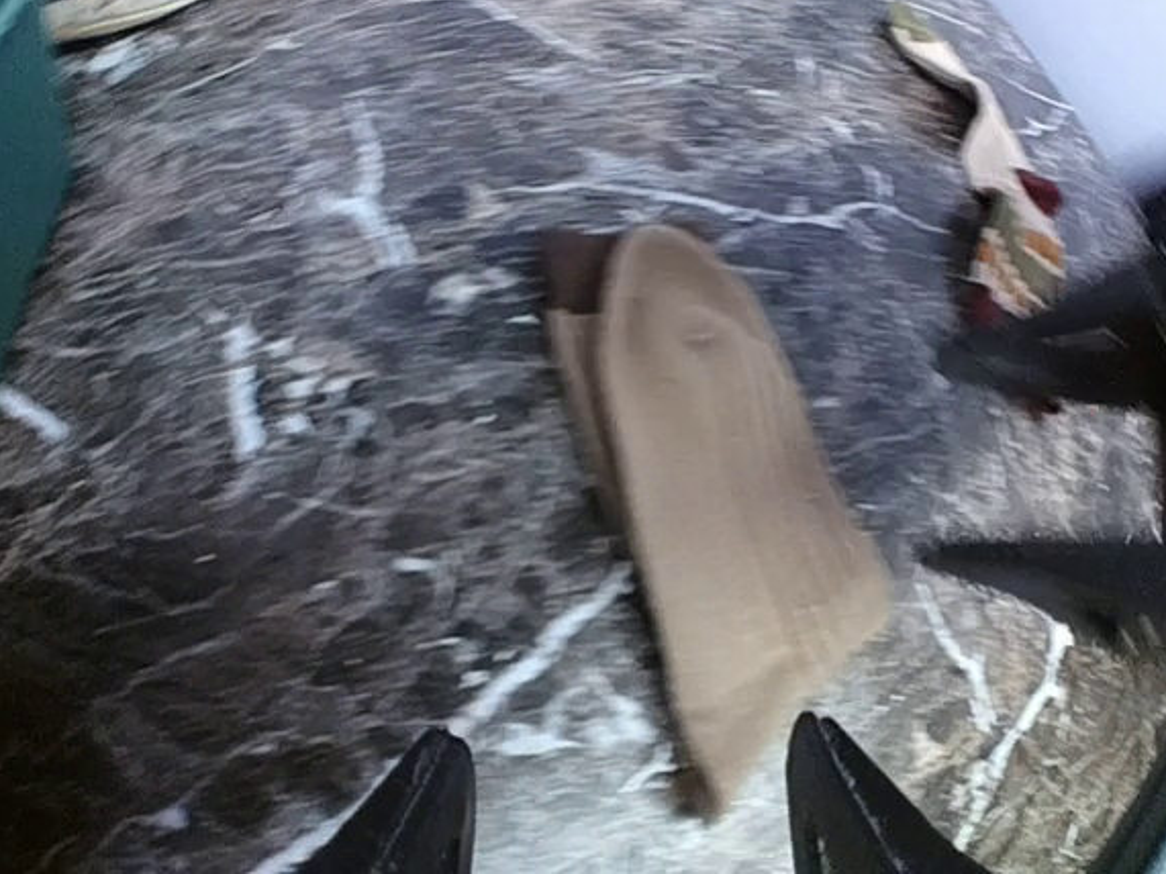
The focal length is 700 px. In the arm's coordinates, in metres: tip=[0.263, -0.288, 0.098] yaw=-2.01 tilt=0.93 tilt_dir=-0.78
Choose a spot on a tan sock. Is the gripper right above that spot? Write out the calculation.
Tan sock: pixel (766, 587)
Spot straight below the gripper: (488, 726)
Offset right in the picture ≈ 0.082 m
Offset up in the picture ≈ 0.040 m
Picture right, in the arm's axes = (cos(yaw), sin(yaw)) = (cos(-2.01), sin(-2.01)) = (-0.425, -0.905)
Picture up, in the arm's axes = (-sin(yaw), cos(yaw)) = (0.905, -0.425)
Move = offset right · picture right + offset up · picture up = 0.082 · (-0.425, -0.905) + 0.040 · (0.905, -0.425) = (0.001, -0.091) m
New position = tip + move = (0.263, -0.288) + (0.001, -0.091) = (0.264, -0.379) m
Distance to move = √(0.001² + (-0.091)²) = 0.091 m
Lined up (within 0.02 m)? 0.091 ≥ 0.02, so no
